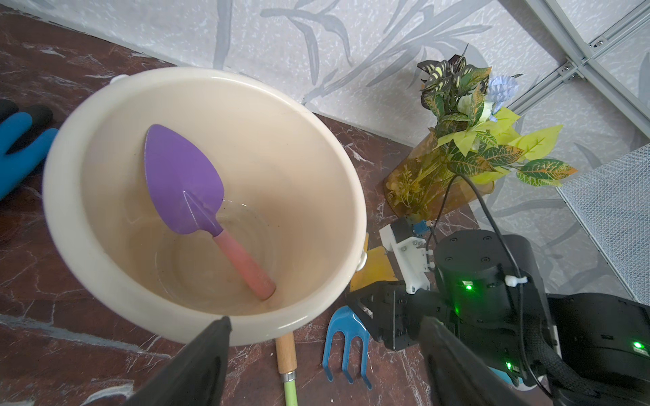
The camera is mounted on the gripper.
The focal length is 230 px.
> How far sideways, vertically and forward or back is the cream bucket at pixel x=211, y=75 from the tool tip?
Go 10 centimeters to the left, 9 centimeters up and 17 centimeters forward.
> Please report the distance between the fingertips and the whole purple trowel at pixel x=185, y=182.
My estimate: 20 centimeters.
